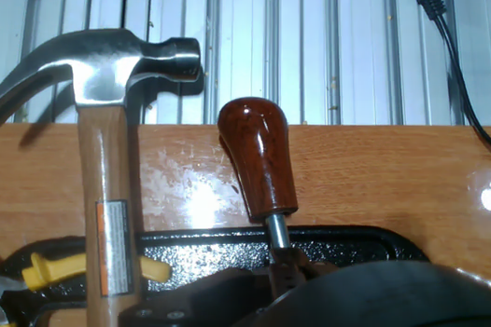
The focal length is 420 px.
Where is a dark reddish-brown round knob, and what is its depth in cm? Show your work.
Location: (252, 122)
Endpoints: (245, 98), (274, 213)
Apparent size = √((274 − 245)² + (213 − 98)²) = 119 px
True size ≈ 7.1 cm
Distance from the camera = focal length × true size / apparent size = 420 × 7.1 / 119 = 25.1 cm
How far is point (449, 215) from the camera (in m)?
0.29
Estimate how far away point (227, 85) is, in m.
0.32
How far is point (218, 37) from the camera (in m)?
0.32
